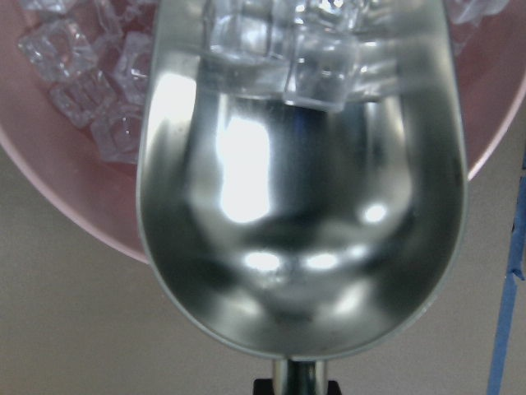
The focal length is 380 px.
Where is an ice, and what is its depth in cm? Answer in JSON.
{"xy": [83, 98], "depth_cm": 15.7}
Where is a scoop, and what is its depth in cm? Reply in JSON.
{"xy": [302, 226], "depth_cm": 13.5}
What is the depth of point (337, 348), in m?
0.115
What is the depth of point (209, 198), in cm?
13.4
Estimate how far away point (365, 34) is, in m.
0.135
